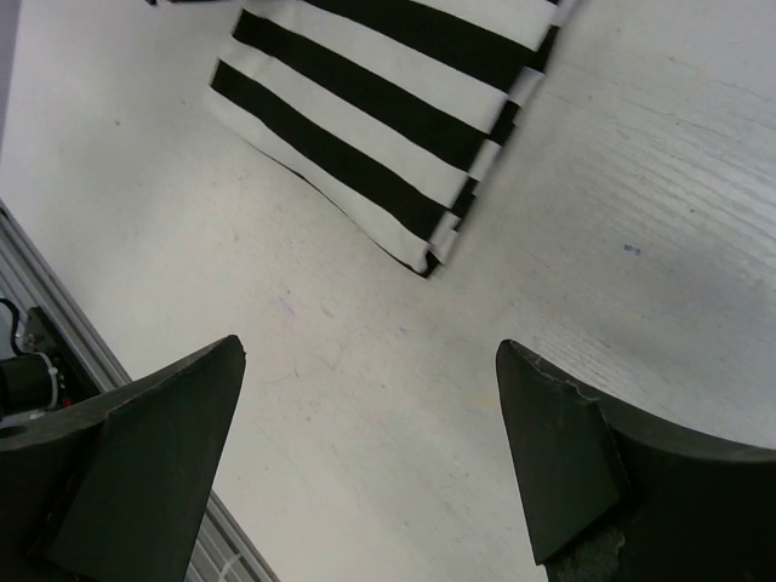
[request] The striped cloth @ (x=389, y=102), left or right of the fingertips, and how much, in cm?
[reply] right 0.6 centimetres
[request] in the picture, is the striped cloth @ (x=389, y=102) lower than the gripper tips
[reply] no
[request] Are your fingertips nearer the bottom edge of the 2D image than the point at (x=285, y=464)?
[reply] no
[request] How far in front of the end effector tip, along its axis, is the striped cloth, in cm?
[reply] 17.9 centimetres
